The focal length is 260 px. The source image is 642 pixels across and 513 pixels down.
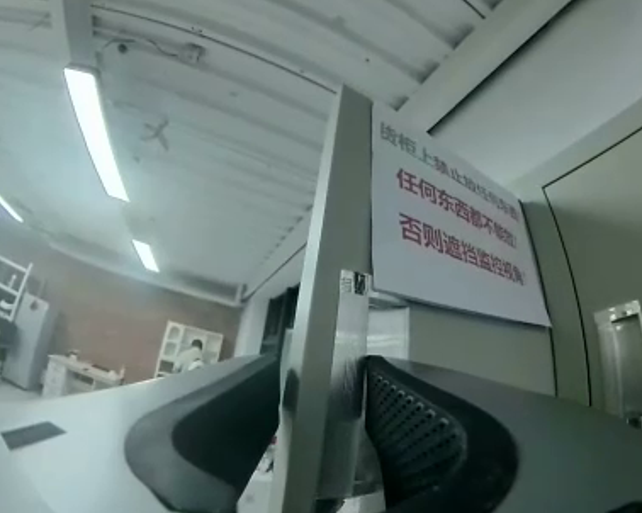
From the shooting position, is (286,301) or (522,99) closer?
(522,99)

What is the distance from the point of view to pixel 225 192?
7.330 ft

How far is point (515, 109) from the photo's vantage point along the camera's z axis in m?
0.726

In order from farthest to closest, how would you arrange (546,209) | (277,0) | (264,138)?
(264,138), (277,0), (546,209)

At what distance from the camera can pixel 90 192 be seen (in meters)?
2.416

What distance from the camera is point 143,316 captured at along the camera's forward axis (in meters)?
4.164

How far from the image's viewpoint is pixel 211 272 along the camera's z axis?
4.562 m

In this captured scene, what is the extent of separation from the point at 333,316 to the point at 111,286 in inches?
219.25

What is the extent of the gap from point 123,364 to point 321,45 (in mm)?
5325

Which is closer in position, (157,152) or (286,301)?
(157,152)

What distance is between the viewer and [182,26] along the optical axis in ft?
2.982

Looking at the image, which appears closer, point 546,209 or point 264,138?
point 546,209

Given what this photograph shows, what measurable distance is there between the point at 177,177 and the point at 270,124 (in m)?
1.151

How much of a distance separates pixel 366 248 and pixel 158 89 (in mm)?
1861

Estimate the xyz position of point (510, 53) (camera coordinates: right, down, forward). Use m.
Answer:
(0.773, -0.810, 0.704)

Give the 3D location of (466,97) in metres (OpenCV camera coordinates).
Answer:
(0.679, -0.731, 0.960)

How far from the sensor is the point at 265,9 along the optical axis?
85.3 centimetres

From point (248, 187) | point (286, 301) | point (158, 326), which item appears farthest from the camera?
point (158, 326)

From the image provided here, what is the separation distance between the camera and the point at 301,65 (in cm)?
110.4

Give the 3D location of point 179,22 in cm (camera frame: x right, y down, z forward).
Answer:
(-73.0, -115.0, 89.1)

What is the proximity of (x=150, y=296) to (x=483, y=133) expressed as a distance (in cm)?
534.4

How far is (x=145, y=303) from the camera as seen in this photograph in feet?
13.973

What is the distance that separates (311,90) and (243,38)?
452 millimetres
